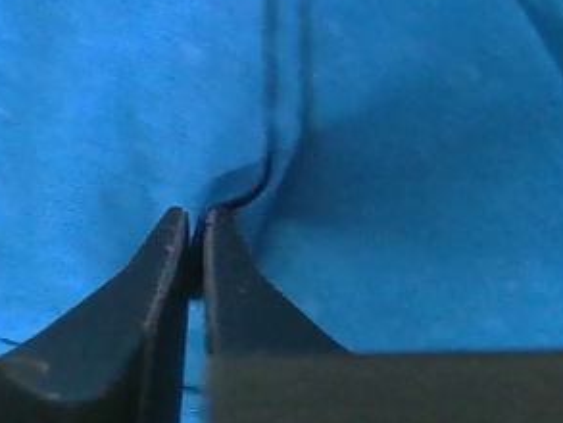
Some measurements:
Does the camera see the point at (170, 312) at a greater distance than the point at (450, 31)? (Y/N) N
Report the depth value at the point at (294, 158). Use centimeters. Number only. 14.8
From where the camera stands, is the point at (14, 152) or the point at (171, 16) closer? point at (171, 16)
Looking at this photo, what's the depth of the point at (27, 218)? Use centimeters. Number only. 16.7
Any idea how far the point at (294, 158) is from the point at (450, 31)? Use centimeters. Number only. 3.9
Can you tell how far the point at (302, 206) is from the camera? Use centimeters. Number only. 15.4
